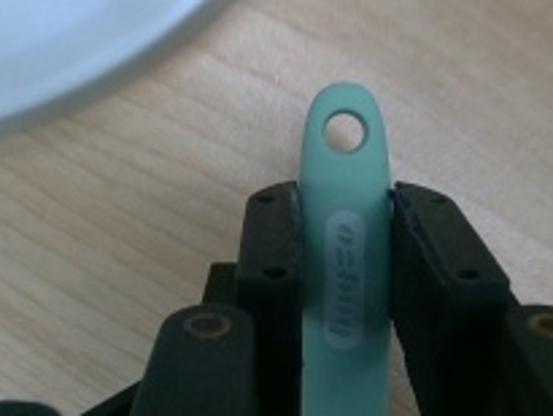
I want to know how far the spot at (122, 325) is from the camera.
5.1 inches
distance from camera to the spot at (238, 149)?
5.1 inches
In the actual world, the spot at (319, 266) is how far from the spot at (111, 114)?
2.4 inches
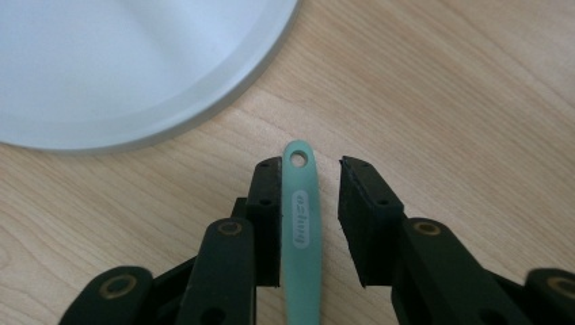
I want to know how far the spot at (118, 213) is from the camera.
5.2 inches
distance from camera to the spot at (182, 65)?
5.2 inches
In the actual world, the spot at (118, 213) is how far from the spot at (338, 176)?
4.0 inches
